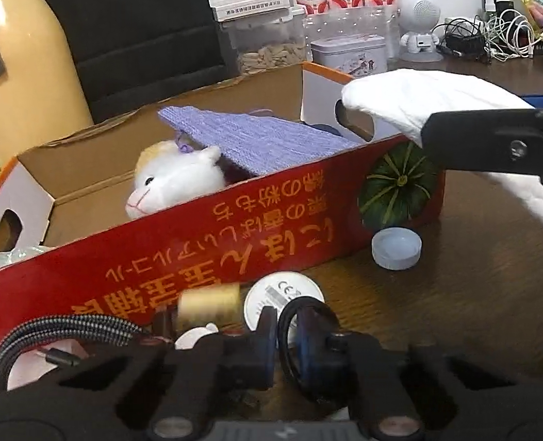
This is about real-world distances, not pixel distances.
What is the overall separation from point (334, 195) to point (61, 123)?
0.346 m

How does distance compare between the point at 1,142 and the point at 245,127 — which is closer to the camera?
the point at 245,127

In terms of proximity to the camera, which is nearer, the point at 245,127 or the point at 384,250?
the point at 384,250

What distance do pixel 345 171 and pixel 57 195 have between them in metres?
0.318

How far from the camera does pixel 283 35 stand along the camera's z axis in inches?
19.30

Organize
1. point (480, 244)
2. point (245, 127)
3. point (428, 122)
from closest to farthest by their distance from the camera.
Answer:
point (428, 122)
point (480, 244)
point (245, 127)

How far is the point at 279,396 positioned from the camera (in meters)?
0.160

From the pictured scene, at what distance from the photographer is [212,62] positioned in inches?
19.67

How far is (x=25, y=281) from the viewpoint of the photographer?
16.6 cm

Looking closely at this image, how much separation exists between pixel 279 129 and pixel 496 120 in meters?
0.210

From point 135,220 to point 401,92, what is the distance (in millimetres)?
127

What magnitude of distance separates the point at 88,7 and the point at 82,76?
0.328ft

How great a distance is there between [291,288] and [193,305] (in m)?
0.049

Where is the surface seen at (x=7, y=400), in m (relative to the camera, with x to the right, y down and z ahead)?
(-0.053, 0.035, 0.057)

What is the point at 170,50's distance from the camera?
48.0 cm

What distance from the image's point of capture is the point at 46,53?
0.346 m

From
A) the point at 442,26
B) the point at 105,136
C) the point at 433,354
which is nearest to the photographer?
the point at 433,354

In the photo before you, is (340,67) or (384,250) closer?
(384,250)

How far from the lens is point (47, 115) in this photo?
1.206 feet

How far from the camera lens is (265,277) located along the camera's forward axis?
200 mm

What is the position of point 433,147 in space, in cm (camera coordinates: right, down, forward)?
(5.2, -2.4, 11.5)

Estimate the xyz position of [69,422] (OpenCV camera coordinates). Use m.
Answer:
(-0.036, 0.036, 0.055)

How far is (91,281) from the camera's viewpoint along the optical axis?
0.180 metres
